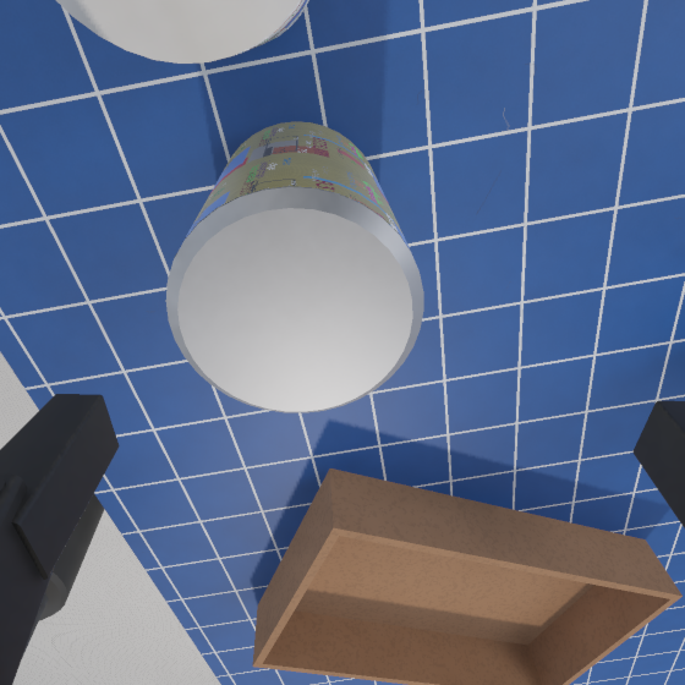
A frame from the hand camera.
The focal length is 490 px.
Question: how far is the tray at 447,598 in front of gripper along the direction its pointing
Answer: approx. 16.1 centimeters

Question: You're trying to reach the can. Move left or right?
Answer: left

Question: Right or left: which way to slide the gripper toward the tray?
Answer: right

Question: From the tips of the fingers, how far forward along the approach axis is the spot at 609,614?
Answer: approx. 14.4 centimeters

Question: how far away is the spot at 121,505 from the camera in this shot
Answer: approx. 33.5 centimeters

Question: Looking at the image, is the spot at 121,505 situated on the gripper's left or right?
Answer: left

